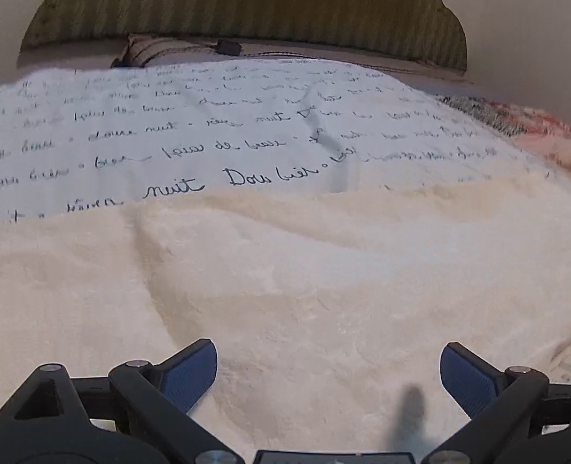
- How far back from the lens is the surface at (430, 103)?
- 0.652 m
- Could you check which is nearer to the camera, the script-printed bedspread at (126, 134) or the surface at (244, 444)?
- the surface at (244, 444)
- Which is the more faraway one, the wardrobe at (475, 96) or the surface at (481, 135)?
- not found
